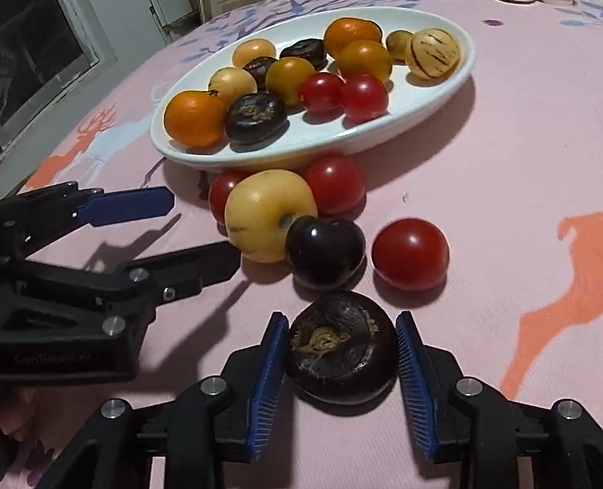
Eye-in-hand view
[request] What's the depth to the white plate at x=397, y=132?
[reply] 16.7 centimeters
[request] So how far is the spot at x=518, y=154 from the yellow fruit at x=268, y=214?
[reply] 14.0 centimeters
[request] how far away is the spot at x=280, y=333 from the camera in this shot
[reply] 11.0 centimeters
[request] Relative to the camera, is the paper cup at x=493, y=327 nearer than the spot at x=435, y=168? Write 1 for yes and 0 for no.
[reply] Not found
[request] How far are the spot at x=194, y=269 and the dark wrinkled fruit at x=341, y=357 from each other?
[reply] 6.4 centimeters
